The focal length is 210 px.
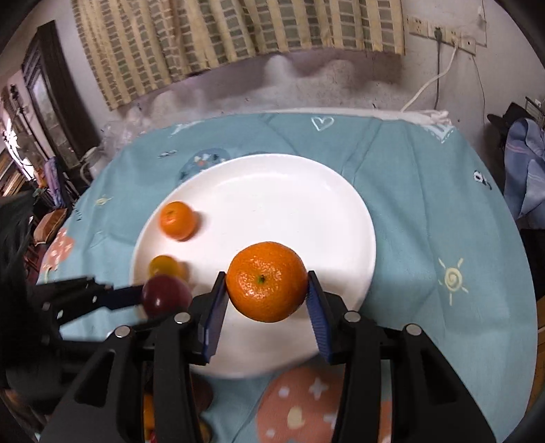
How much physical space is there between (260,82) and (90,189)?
0.760m

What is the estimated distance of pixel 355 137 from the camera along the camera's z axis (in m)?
0.306

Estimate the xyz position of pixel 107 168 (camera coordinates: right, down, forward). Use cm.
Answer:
(-47.2, -15.4, 46.1)

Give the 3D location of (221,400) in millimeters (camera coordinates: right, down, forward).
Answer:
(-42, 153, 130)

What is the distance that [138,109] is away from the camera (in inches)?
36.21

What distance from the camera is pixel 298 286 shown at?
0.101 metres

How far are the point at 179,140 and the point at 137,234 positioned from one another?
263 mm

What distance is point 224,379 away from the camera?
143 millimetres

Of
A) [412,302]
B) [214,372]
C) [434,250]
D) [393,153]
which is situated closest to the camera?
[214,372]

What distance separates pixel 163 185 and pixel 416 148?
416 millimetres

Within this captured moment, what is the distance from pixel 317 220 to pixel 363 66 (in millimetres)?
784

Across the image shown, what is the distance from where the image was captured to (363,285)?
145 millimetres

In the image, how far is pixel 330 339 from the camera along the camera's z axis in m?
0.068

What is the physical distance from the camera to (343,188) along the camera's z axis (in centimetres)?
21.2

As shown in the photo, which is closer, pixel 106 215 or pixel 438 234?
pixel 438 234

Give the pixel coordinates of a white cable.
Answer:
[440,75]

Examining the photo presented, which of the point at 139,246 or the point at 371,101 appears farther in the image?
the point at 371,101

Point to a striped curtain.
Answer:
(236,35)

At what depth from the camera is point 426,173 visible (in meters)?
0.224
